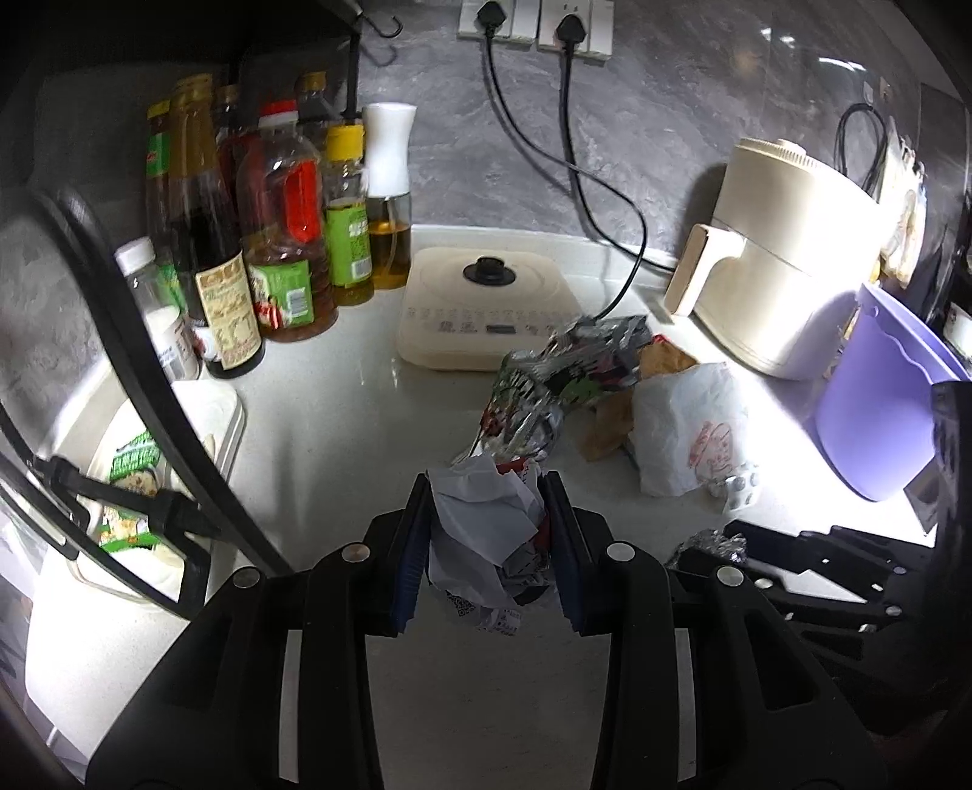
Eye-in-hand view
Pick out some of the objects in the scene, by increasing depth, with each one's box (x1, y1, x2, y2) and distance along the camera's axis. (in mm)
white plastic bag: [632, 363, 755, 496], 211 mm
crumpled silver foil wrapper: [470, 316, 652, 462], 214 mm
clear plastic container: [237, 100, 337, 342], 230 mm
yellow-capped bottle: [324, 124, 374, 306], 298 mm
white induction cooker: [397, 247, 582, 371], 328 mm

